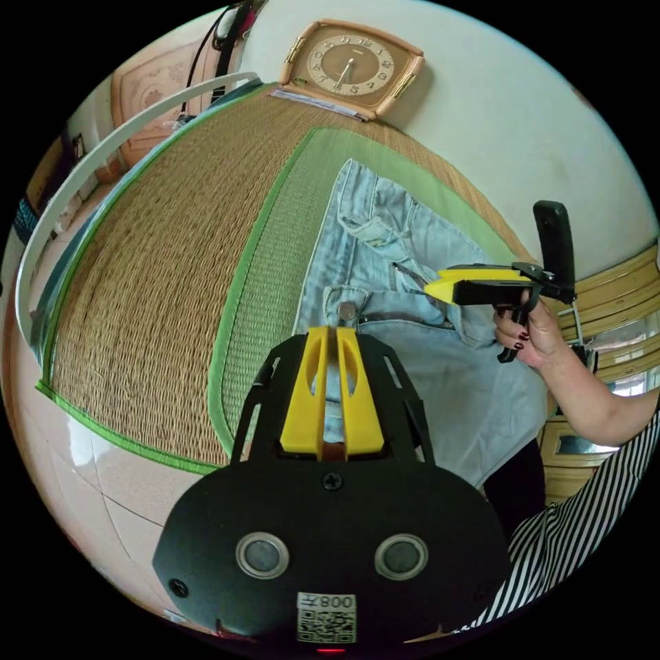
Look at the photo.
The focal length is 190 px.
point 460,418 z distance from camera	28.4 centimetres
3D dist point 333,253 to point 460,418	35.4 centimetres
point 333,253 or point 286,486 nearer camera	point 286,486
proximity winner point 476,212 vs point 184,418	point 184,418
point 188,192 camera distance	20.6 centimetres
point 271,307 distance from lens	22.4 centimetres
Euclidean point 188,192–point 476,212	93.8 centimetres
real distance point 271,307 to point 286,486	20.4 centimetres
